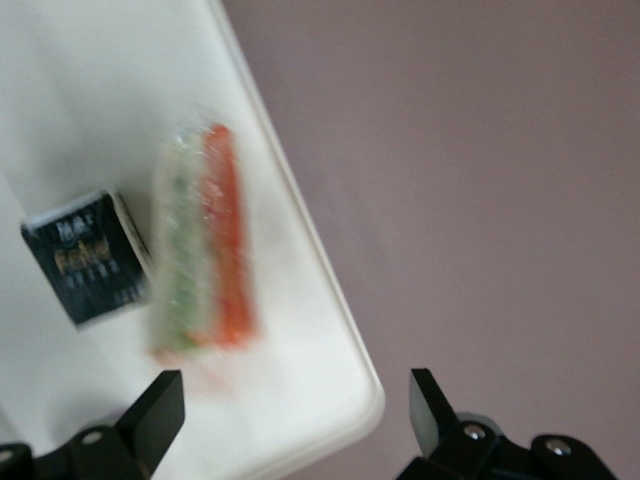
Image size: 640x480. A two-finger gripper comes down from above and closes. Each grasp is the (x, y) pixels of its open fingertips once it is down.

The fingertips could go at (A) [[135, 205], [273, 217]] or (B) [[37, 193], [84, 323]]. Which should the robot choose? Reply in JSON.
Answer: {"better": "A", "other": "off_balance"}

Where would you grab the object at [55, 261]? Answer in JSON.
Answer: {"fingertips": [[101, 182], [138, 312]]}

